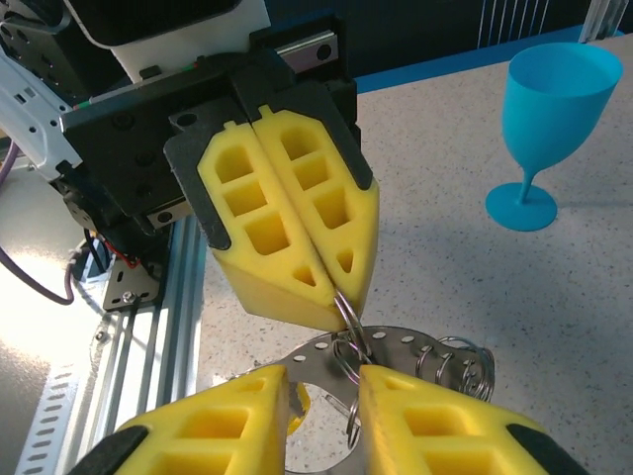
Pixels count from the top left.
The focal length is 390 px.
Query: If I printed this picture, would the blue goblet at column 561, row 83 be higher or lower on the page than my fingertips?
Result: Higher.
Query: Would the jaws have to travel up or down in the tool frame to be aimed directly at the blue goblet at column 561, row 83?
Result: Up.
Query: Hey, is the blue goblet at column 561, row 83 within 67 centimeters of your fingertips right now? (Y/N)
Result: Y.
